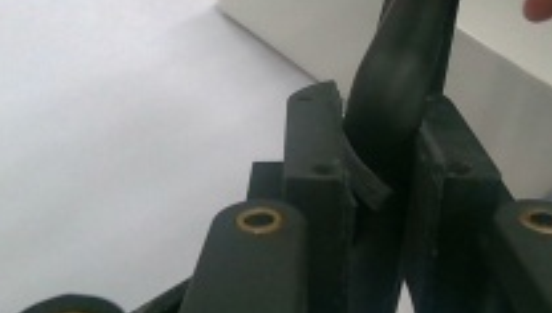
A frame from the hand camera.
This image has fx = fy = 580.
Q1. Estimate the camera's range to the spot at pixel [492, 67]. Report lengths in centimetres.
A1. Looks like 30.6 centimetres.

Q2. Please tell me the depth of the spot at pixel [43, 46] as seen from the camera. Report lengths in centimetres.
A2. About 35.1 centimetres.

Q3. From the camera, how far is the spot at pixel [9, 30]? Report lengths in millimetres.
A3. Roughly 352 millimetres from the viewpoint.

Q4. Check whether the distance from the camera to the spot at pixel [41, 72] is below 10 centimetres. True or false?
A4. false

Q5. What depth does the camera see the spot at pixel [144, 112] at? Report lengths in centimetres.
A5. Close to 33.5 centimetres.

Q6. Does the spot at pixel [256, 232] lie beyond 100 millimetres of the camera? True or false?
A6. false

